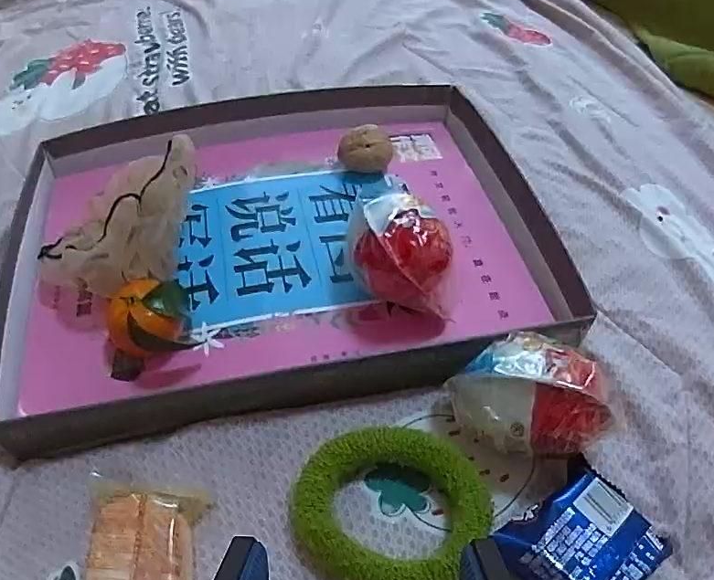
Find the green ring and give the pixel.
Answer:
(389,516)

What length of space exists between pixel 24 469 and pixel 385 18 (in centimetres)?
51.3

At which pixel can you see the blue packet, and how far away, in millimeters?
(582, 543), 189 millimeters

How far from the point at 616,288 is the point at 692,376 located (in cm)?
7.3

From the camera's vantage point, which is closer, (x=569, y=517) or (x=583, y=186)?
(x=569, y=517)

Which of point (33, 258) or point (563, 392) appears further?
point (33, 258)

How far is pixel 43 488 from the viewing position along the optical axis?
21.9 centimetres

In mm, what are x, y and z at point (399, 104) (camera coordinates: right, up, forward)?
(30, 139, 404)

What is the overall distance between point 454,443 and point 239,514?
99mm

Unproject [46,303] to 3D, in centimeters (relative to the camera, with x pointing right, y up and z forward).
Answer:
(-17.7, 0.0, 28.9)

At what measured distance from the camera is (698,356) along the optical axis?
27.8 cm

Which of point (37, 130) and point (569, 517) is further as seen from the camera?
point (37, 130)

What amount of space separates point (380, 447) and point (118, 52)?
0.470m

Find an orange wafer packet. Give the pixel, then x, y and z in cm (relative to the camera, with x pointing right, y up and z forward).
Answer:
(140,565), at (-8.2, -9.8, 17.9)

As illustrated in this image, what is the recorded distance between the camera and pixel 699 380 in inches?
10.45

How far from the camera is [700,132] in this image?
429 millimetres

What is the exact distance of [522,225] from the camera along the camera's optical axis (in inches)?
12.94

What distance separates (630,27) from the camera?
2.033 feet

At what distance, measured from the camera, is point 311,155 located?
37.8 cm

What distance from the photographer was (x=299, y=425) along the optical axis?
24.6cm
